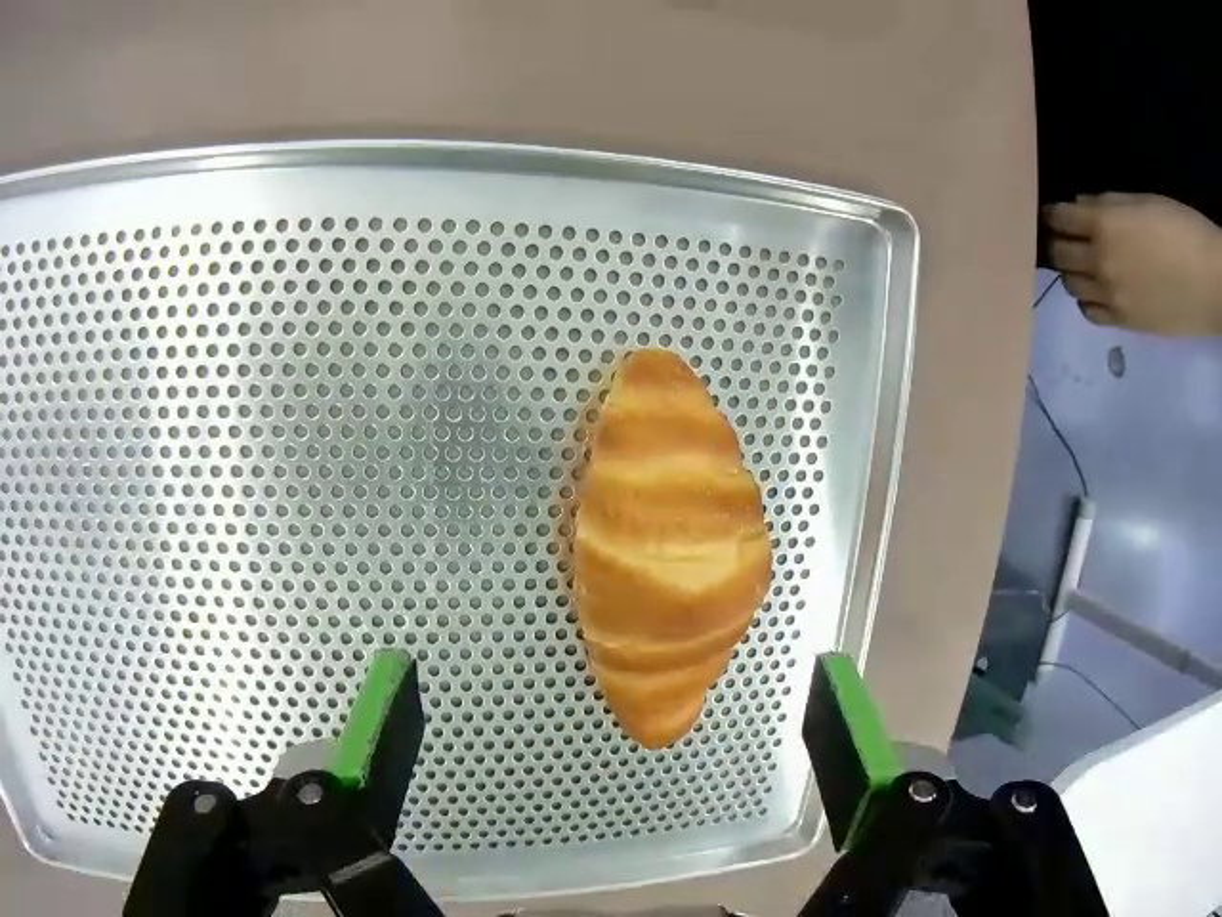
Operator: Find the true width of the croissant.
(a) 3.0 centimeters (b) 4.4 centimeters (c) 6.5 centimeters (d) 2.0 centimeters
Robot: (c) 6.5 centimeters
Operator: Guess how far the croissant is from the lens.
(a) 7.4 centimeters (b) 4.4 centimeters (c) 20.9 centimeters (d) 12.4 centimeters
Robot: (c) 20.9 centimeters
